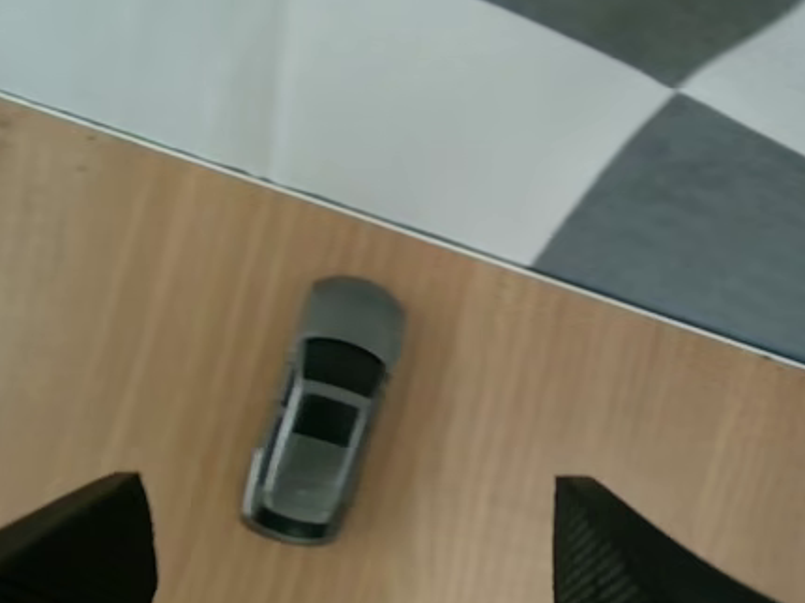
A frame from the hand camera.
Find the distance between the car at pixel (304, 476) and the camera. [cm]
17.0 centimetres
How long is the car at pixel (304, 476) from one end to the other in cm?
6.6 centimetres
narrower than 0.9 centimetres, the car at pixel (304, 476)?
no
